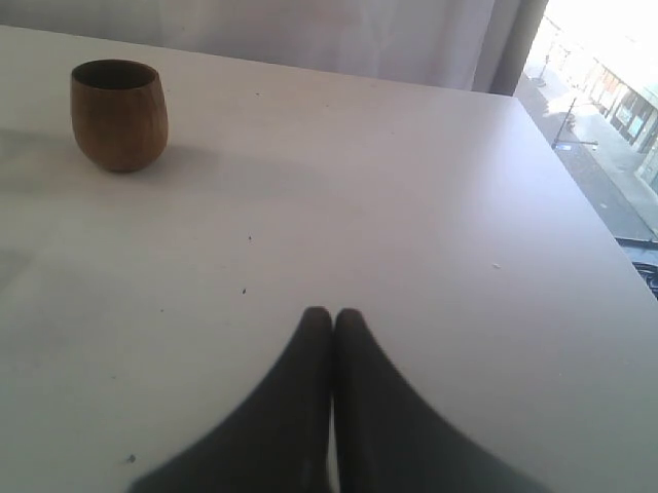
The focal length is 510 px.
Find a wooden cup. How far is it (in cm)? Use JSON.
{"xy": [117, 98], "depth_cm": 39.2}
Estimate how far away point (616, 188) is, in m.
1.951
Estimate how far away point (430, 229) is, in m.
0.433
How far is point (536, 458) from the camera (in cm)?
27.2
